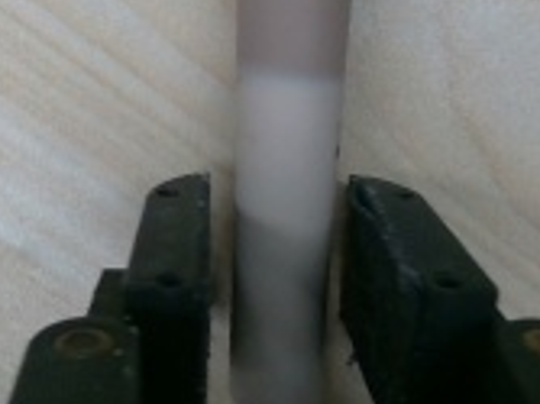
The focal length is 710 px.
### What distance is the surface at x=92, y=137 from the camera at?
11.2 cm.

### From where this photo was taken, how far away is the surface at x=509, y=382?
6.7 cm.

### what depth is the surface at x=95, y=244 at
11.4 cm.

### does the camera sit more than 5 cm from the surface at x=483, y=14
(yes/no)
Yes.

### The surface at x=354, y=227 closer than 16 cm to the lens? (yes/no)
Yes.

